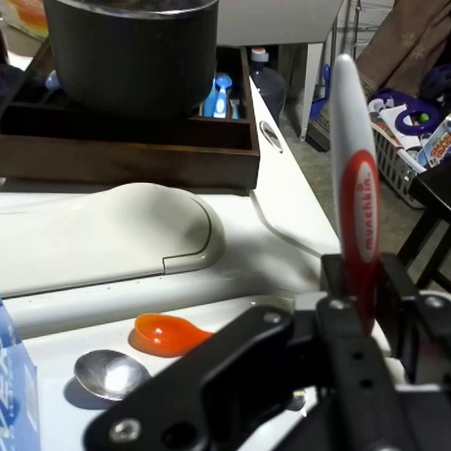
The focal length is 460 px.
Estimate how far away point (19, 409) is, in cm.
27.6
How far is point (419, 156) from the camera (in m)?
2.058
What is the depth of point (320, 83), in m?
2.571
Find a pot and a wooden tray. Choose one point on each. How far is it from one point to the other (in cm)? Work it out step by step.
Pot: pixel (129, 56), depth ~ 47.2 cm
Wooden tray: pixel (124, 156), depth ~ 51.1 cm
Offset in the image plane ~ 9.8 cm
Depth offset = 51.1 - 47.2 = 3.9 cm
Distance = sqrt(offset in the image plane**2 + depth offset**2) = sqrt(9.8**2 + 3.9**2) = 10.5 cm
